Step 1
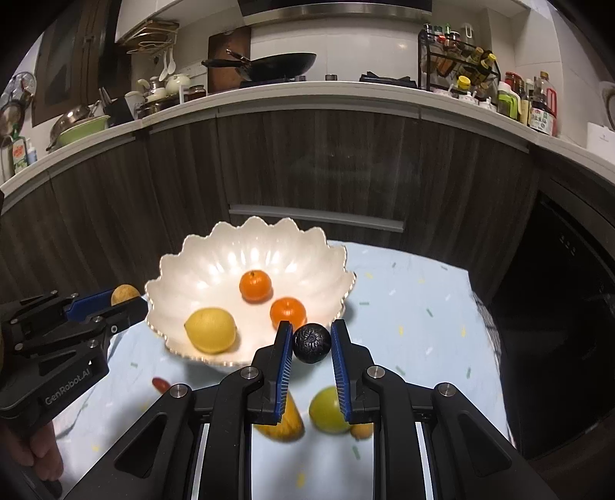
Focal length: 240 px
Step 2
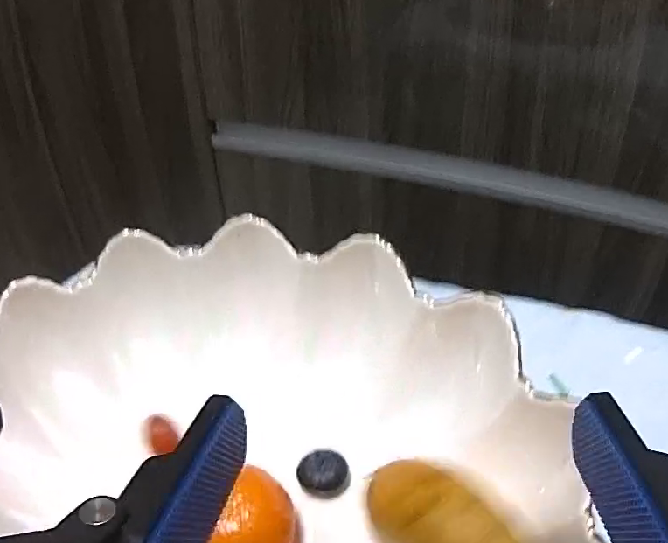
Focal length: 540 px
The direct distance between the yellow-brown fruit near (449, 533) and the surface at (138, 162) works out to 71.5 centimetres.
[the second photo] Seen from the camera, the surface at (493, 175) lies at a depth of 52.3 centimetres.
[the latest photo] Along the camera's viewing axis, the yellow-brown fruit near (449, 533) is 14.9 centimetres out.
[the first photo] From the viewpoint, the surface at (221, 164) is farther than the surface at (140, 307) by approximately 54.8 centimetres.
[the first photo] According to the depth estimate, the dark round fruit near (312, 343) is 11.2 centimetres from the camera.
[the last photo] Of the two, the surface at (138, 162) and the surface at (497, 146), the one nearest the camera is the surface at (497, 146).
